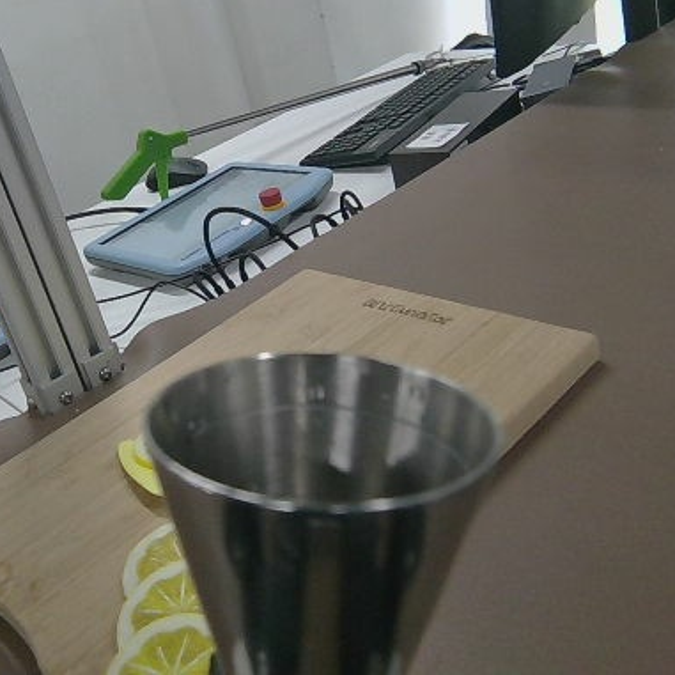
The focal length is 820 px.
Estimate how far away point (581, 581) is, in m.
0.337
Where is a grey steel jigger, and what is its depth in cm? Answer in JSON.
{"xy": [266, 440], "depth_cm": 21.7}
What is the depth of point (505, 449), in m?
0.405
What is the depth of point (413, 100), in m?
1.383
